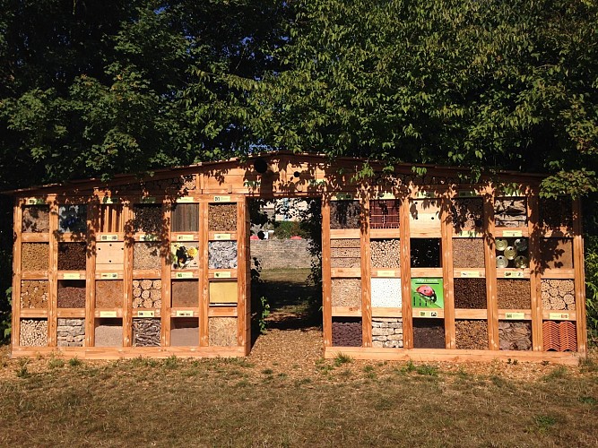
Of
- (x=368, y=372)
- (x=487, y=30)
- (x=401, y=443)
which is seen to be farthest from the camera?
(x=487, y=30)

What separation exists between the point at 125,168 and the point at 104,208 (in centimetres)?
96

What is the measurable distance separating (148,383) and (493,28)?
333 inches

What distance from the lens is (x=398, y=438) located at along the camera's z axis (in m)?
4.81

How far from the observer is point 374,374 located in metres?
7.23

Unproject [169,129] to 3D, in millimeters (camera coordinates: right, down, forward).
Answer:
(-2499, -1818, 9055)

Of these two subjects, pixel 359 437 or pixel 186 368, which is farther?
pixel 186 368

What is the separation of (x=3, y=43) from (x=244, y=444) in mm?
8297

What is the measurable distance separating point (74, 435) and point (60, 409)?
0.97 meters

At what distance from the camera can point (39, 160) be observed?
8633mm

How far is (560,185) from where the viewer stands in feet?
23.2

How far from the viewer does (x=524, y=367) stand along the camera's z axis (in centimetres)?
743

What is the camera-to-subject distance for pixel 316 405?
5867mm

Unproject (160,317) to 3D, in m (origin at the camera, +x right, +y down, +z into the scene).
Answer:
(-2.46, 1.66, 8.34)

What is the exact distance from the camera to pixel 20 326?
8.48m

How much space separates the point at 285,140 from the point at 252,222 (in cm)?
389

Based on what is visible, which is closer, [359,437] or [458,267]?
[359,437]

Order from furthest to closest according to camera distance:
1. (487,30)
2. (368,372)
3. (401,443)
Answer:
(487,30)
(368,372)
(401,443)

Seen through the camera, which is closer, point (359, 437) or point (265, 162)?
point (359, 437)

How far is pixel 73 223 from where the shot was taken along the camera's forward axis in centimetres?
853

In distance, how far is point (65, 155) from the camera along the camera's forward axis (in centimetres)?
830

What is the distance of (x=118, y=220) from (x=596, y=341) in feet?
29.1

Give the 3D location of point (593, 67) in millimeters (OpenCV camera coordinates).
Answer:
(4506, -2390, 7195)
